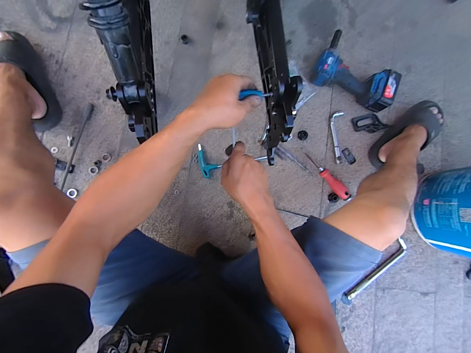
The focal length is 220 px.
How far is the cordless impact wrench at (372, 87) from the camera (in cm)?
68.2
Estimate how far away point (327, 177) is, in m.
0.654
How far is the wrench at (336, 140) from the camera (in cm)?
68.1
